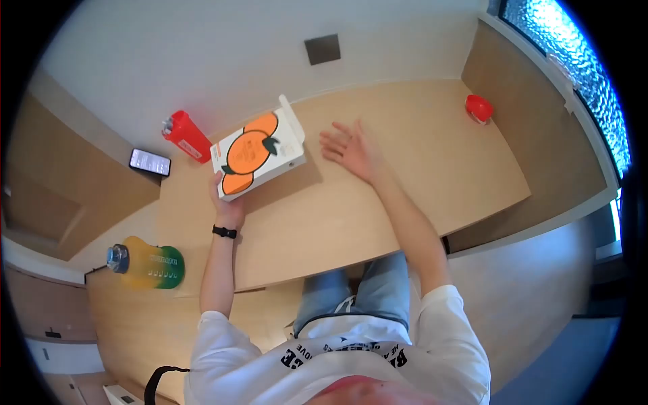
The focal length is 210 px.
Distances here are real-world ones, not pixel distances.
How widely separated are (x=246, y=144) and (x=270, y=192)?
0.443ft

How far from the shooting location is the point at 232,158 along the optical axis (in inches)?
16.09

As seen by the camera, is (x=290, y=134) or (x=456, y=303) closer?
(x=456, y=303)

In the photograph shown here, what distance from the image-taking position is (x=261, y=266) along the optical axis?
17.97 inches

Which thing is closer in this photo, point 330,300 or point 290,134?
point 290,134

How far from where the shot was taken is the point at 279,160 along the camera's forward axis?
15.28 inches

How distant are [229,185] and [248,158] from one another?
0.07 metres

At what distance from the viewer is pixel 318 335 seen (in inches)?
20.11

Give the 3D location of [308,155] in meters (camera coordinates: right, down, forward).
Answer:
(-0.024, -0.152, 0.512)

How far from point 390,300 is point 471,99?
0.68 metres

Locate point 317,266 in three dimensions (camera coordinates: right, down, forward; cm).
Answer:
(-0.2, 11.0, 44.4)

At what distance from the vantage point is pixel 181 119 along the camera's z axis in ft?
1.34

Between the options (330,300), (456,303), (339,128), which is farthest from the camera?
(330,300)

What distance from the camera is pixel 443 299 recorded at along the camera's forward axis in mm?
269

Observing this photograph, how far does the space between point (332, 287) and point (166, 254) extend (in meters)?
0.50

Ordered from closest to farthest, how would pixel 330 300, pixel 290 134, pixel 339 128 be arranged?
pixel 290 134
pixel 339 128
pixel 330 300

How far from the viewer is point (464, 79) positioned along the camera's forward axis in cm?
50.2

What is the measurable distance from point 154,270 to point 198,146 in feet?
1.18

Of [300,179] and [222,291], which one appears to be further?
[300,179]

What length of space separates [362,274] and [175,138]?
0.72m

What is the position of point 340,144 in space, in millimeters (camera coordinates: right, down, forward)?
(53, -172, 477)

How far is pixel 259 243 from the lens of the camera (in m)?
0.47

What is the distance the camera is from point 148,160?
0.51m
